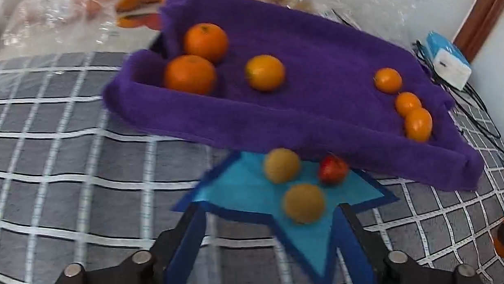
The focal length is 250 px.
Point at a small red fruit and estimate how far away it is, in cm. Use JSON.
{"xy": [333, 170], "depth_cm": 17.5}
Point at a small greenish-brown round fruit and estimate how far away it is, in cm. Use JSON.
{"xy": [304, 201], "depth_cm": 15.3}
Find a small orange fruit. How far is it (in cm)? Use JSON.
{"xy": [190, 73], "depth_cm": 17.9}
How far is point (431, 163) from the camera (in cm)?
19.9
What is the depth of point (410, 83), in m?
0.31
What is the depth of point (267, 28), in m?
0.30
